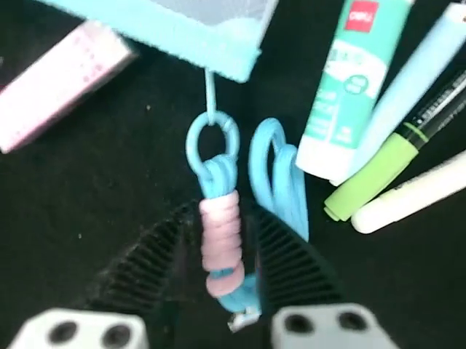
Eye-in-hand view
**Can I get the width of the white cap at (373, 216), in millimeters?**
Looks like 15 millimeters.

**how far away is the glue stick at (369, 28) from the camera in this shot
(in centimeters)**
Roughly 10.4 centimeters from the viewpoint.

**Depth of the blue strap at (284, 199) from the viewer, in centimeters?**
It's about 12.6 centimeters away.

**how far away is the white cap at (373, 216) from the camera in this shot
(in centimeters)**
It's 13.7 centimeters away.

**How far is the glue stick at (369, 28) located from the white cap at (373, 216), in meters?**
Around 0.073 meters, point to point.

